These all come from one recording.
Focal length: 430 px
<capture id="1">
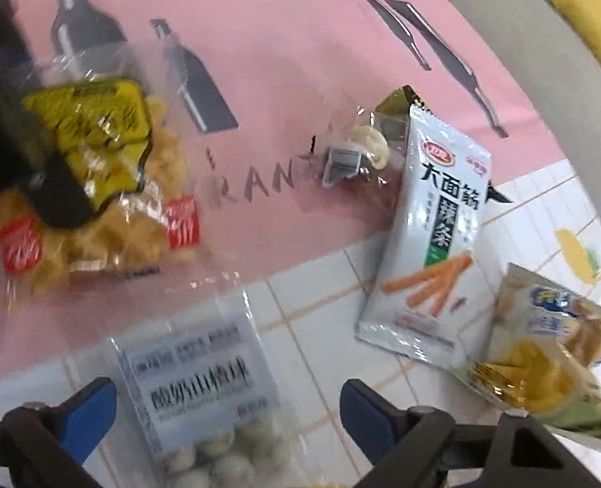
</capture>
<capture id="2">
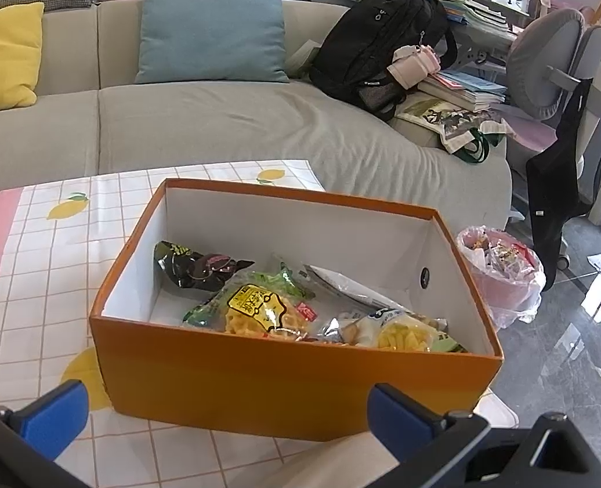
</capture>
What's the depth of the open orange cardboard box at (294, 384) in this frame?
Its depth is about 291 mm.
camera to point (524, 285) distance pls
Estimated at 876 mm.
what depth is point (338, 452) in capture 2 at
Roughly 240 mm from the viewpoint.
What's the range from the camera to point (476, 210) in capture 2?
The camera is 1065 mm from point (476, 210) in capture 2.
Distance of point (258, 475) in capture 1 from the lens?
The depth is 159 mm.
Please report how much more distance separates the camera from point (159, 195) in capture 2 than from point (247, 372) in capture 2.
It's 136 mm deeper.
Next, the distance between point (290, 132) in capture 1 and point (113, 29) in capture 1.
I'd say 129 mm.
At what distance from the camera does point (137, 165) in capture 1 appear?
The depth is 148 mm.
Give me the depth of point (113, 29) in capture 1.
That's 229 mm.
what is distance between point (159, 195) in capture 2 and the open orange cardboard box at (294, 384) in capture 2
I get 240 mm.
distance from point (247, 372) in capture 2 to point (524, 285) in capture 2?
Approximately 800 mm.
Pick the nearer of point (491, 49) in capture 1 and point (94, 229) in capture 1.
Point (94, 229) in capture 1 is nearer.
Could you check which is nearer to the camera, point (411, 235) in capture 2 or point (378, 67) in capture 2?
Point (411, 235) in capture 2 is nearer.
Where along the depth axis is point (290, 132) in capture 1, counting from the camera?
The camera is 246 mm from point (290, 132) in capture 1.
